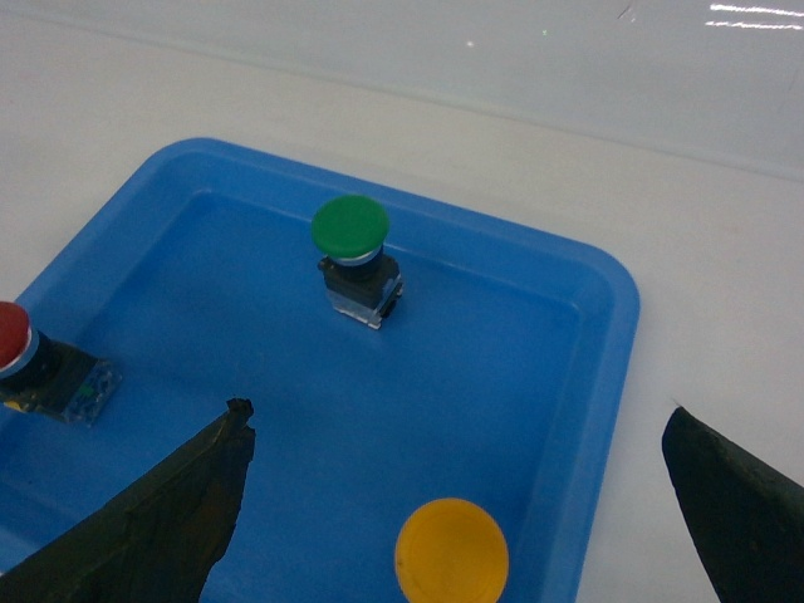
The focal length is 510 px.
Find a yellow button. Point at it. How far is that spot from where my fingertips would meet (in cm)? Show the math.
Where the fingertips would meet: at (457, 427), depth ≈ 10.1 cm
Yellow button: at (451, 550), depth ≈ 17.1 cm
Forward = object depth - fingertip depth = 17.1 - 10.1 = 7.0 cm
Right of the fingertips ≈ 0.4 cm
Down from the fingertips ≈ 5.8 cm
Total distance = sqrt(forward^2 + right^2 + down^2) = sqrt(7.0^2 + 0.4^2 + 5.8^2) = 9.1 cm
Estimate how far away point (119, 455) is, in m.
0.271
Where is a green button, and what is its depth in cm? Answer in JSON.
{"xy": [349, 226], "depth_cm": 24.6}
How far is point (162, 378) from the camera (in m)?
0.293
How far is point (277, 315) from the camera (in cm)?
31.1
